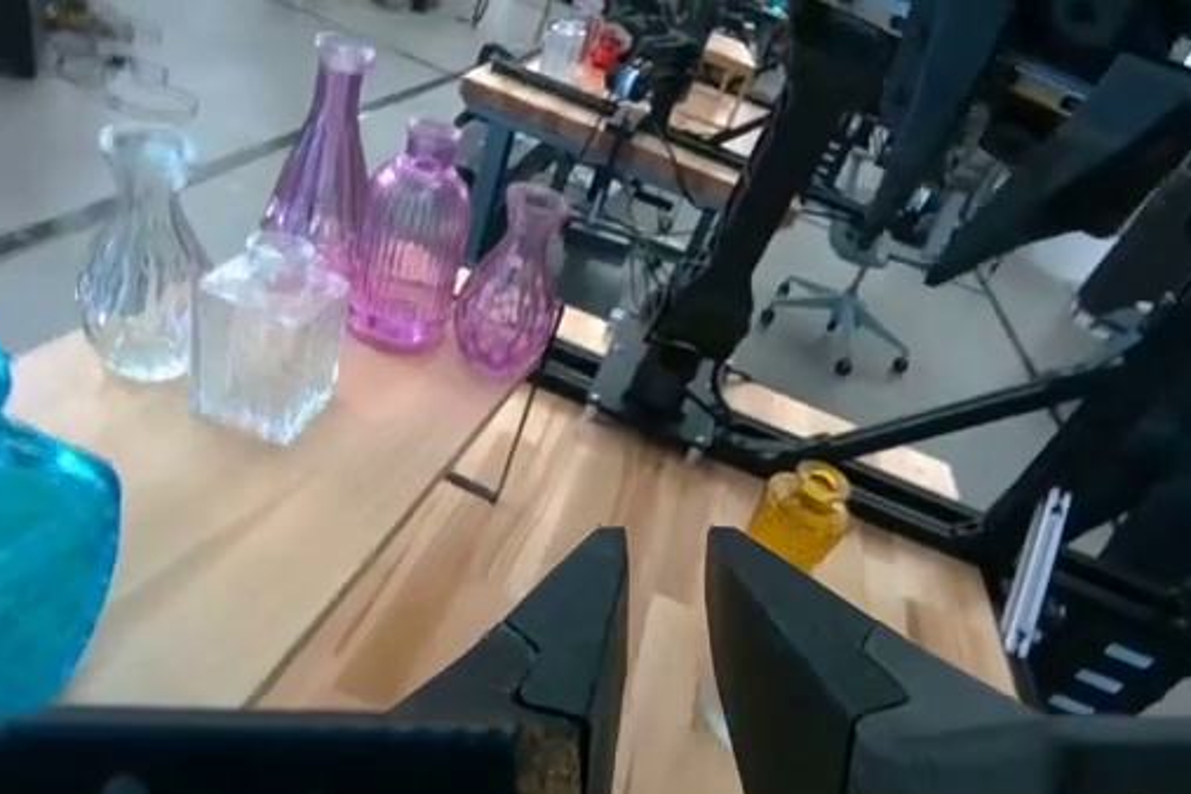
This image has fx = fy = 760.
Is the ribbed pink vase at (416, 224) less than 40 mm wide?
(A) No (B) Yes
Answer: A
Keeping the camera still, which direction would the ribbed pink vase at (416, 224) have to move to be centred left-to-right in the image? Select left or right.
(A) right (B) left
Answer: A
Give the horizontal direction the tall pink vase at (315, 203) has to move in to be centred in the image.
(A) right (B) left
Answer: A
